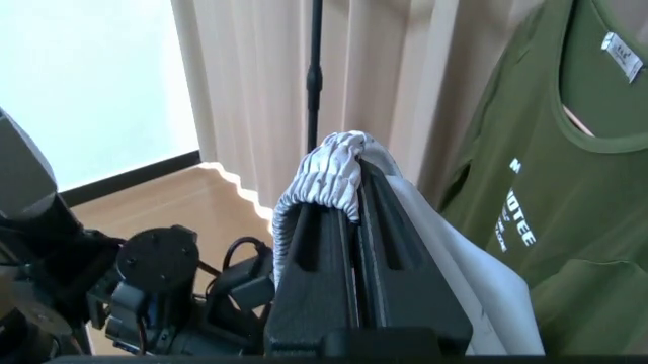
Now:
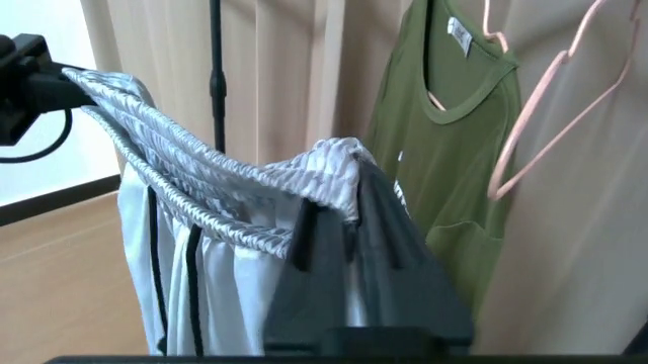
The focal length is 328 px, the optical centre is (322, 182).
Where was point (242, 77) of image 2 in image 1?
[329, 63]
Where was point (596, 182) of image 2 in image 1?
out of view
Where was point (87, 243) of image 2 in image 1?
[174, 210]
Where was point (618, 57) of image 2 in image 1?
out of view
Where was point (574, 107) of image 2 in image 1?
out of view
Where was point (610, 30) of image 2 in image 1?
out of view
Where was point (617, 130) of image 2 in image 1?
out of view
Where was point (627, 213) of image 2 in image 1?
out of view
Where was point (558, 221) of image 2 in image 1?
out of view
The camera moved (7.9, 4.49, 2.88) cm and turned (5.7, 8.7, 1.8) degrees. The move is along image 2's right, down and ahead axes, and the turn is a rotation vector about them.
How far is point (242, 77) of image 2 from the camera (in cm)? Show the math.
Match in image 1: (329, 63)
Lens distortion: small
With the camera's turn undone = (329, 63) rotated by (-5.7, -8.7, -1.8) degrees = (276, 99)
Disparity in x = 276 - 242 = 34 px
Pixels from centre = 276 - 322 = -46 px
Depth = (focal length · move right - pixels from centre · move ahead) / disparity = (328 · 7.9 - (-46) · 2.88) / 34 = (2591.2 - (-132.48)) / 34 = 2723.68 / 34 = 80.1 cm
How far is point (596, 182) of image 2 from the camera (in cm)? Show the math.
Match in image 1: out of view, so can't triangulate
Depth by eye ≈ 44.6 cm
